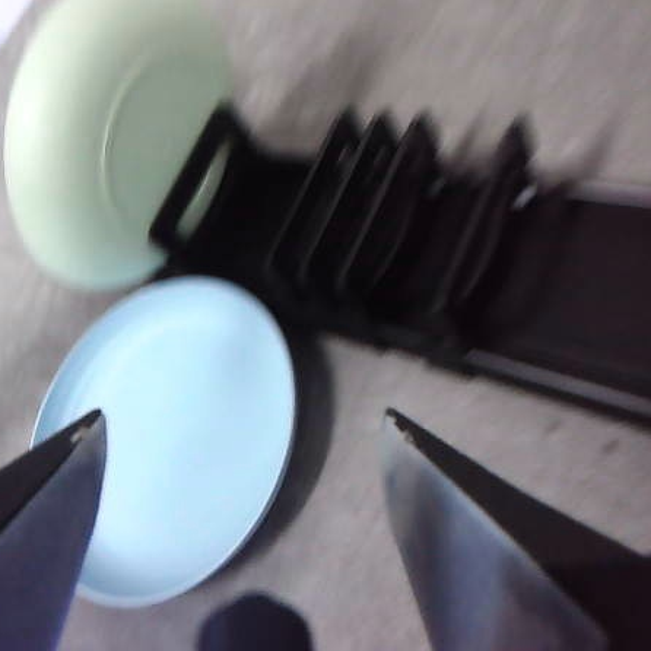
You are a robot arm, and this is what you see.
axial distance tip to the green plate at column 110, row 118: 241 mm
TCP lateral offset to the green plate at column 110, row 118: left 70 mm
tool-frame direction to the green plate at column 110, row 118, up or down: up
